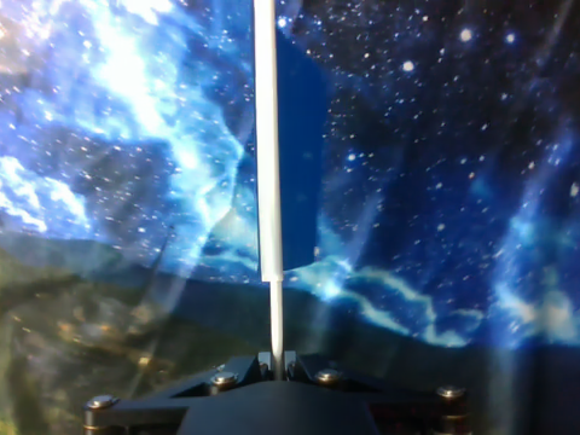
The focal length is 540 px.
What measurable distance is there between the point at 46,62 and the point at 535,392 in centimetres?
54.1

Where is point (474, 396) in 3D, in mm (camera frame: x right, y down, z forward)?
(174, 170, 522)

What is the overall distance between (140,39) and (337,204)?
0.228m

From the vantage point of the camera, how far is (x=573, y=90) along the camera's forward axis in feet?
1.552

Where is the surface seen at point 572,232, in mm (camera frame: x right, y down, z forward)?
(253, 13, 493)

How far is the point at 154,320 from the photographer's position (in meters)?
0.523

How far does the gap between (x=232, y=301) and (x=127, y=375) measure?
0.128 meters

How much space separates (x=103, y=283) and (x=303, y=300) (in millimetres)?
191

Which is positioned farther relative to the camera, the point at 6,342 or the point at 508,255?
the point at 6,342

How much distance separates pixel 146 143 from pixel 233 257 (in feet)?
0.432

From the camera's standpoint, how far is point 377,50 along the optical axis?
1.554 ft

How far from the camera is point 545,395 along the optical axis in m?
0.518

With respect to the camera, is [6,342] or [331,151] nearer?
[331,151]

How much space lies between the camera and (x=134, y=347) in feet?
1.731

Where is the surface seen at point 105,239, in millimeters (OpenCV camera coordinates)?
(-173, 21, 511)

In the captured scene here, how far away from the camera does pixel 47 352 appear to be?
0.532 meters

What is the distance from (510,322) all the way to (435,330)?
6.8 cm

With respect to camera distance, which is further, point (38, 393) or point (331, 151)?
point (38, 393)

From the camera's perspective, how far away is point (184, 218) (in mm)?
505

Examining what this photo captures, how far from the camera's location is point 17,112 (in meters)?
0.495

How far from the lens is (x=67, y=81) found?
48.8 cm
